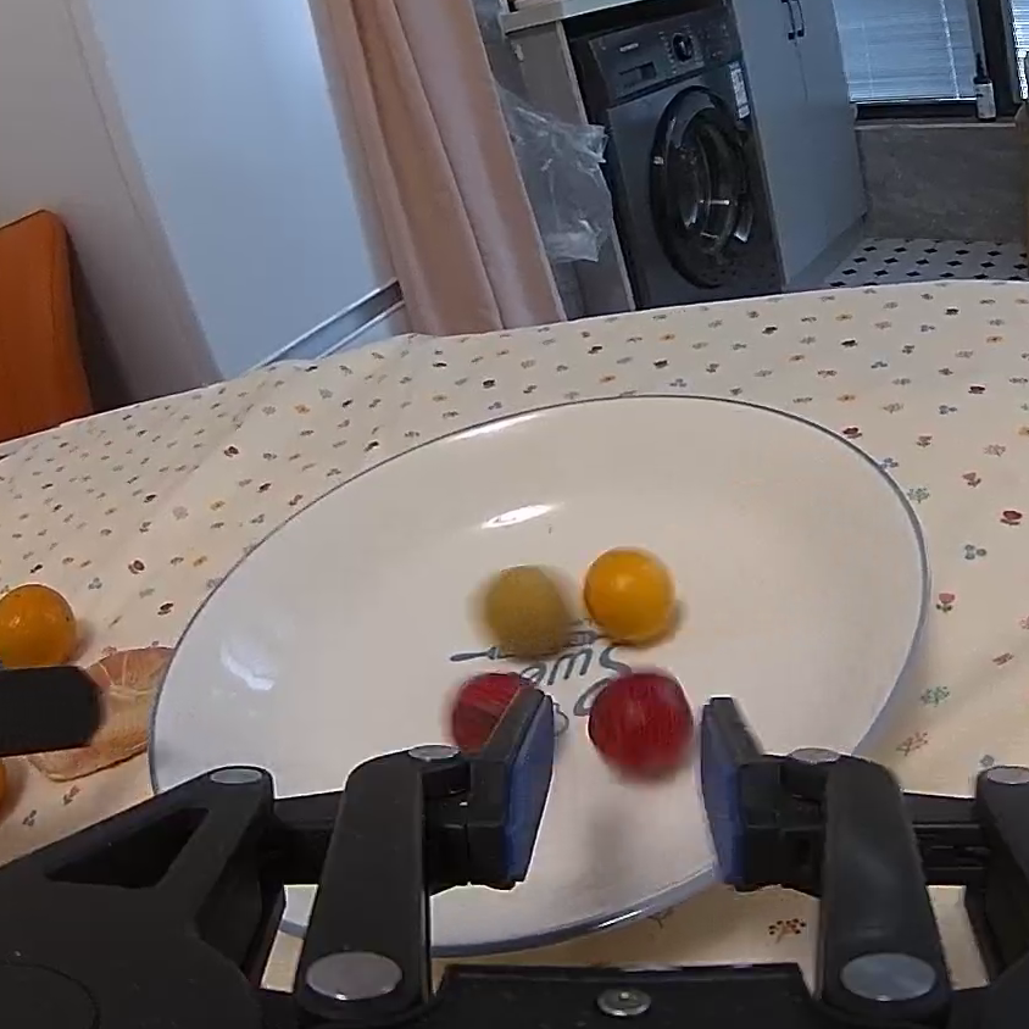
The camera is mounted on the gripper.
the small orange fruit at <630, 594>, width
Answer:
0.026 m
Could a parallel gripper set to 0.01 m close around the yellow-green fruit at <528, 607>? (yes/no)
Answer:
no
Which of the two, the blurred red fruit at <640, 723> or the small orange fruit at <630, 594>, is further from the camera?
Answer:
the small orange fruit
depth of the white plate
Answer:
0.295 m
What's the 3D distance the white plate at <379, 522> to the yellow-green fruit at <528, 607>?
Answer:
0.078 m
